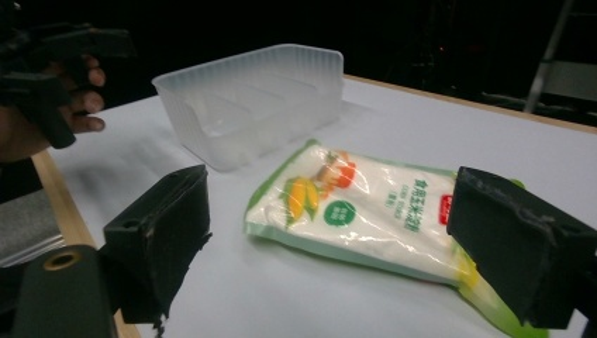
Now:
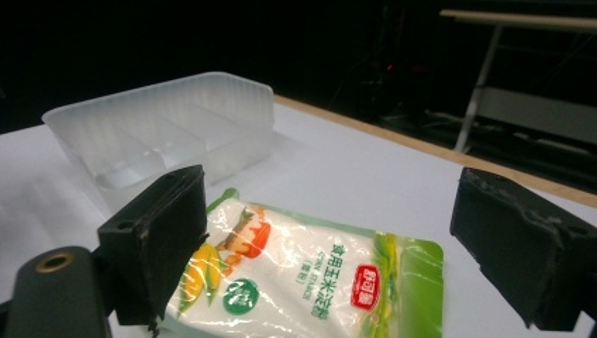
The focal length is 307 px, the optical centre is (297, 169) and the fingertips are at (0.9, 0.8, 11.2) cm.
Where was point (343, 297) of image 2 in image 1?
[431, 218]
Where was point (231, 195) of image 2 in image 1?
[314, 143]
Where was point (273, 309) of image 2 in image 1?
[369, 224]
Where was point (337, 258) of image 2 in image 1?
[420, 190]
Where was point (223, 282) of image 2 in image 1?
[321, 203]
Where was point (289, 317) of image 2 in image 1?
[384, 230]
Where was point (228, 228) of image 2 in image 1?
[317, 167]
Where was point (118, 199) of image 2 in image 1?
[220, 145]
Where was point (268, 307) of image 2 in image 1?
[364, 223]
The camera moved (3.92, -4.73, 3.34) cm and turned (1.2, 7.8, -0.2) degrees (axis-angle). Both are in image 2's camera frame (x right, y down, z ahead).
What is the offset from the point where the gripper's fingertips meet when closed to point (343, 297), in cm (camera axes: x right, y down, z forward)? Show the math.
Match in image 1: (431, 218)
Lens distortion: small
With the camera's turn undone = (431, 218) rotated by (-1.2, -7.8, 0.2) degrees = (384, 223)
Disparity in y = 223 − 297 = -74 px
Pixels from centre = 223 − 169 = 54 px
Depth = (focal length × move down − pixels from centre × move ahead) / disparity = (307 × (-4.73) − 54 × 3.34) / (-74) = (-1452.11 − 180.36) / (-74) = -1632.47 / (-74) = 22.1 cm
Right of the camera = (x − centre x) × depth / focal length = (343 − 297) × 22.1 / 307 = 3.3 cm
Down from the camera = (y − centre y) × depth / focal length = (297 − 169) × 22.1 / 307 = 9.2 cm
Offset = (right, down, depth) − fingertips = (3.3, 9.2, 22.1) − (0.9, 0.8, 11.2) = (2.4, 8.4, 10.9) cm
Would closing now pinch that exact spot? no
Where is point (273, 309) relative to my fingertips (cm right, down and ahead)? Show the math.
Match in image 1: (369, 224)
Lens distortion: small
With the camera's turn undone = (369, 224) rotated by (-1.2, -7.8, 0.2) degrees = (326, 230)
Disparity in y = 230 − 309 = -79 px
Pixels from centre = 230 − 169 = 61 px
Depth = (focal length × move down − pixels from centre × move ahead) / disparity = (307 × (-4.73) − 61 × 3.34) / (-79) = (-1452.11 − 203.74) / (-79) = -1655.85 / (-79) = 21.0 cm
Right of the camera = (x − centre x) × depth / focal length = (273 − 297) × 21.0 / 307 = -1.6 cm
Down from the camera = (y − centre y) × depth / focal length = (309 − 169) × 21.0 / 307 = 9.6 cm
Offset = (right, down, depth) − fingertips = (-1.6, 9.6, 21.0) − (0.9, 0.8, 11.2) = (-2.5, 8.8, 9.8) cm
Would closing now pinch that exact spot? no
